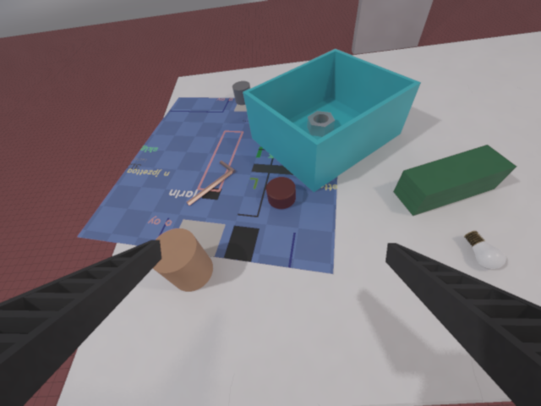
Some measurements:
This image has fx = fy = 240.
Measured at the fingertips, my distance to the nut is 0.318 metres.
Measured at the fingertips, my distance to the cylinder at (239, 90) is 0.424 metres.
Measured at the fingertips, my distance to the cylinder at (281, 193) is 0.202 metres.
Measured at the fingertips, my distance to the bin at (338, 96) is 0.417 metres.
